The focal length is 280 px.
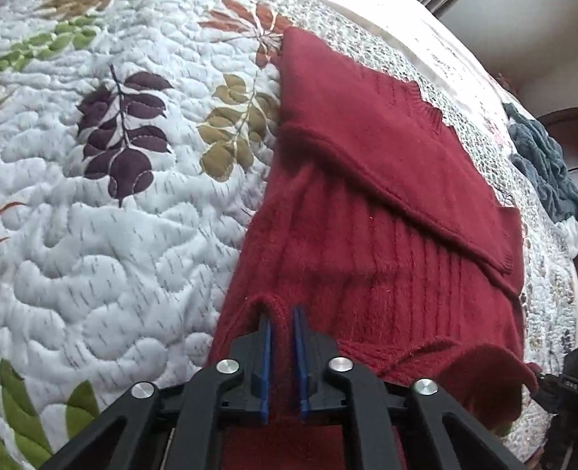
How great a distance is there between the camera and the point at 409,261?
0.21m

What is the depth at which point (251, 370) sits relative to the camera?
75 millimetres

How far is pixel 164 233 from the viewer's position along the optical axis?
113 mm

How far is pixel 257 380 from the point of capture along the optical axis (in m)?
0.07

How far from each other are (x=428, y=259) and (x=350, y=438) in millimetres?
205

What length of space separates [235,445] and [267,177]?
0.15 m

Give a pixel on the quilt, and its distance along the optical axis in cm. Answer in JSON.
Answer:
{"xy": [100, 227], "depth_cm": 9.6}

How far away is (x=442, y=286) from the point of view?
0.22 metres

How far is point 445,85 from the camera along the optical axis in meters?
0.50

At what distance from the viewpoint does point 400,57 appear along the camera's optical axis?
40.8 cm

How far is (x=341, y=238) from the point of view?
173 mm

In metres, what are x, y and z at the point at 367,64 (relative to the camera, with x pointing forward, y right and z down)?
(0.334, 0.114, -0.246)

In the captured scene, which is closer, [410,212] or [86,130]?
[86,130]

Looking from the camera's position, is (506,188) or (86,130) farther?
(506,188)

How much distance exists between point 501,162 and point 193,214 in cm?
67.4

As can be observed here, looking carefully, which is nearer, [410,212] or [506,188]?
[410,212]

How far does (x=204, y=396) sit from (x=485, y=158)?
0.64 m

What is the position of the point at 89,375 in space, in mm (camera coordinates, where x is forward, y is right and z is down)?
(78, -79, 55)
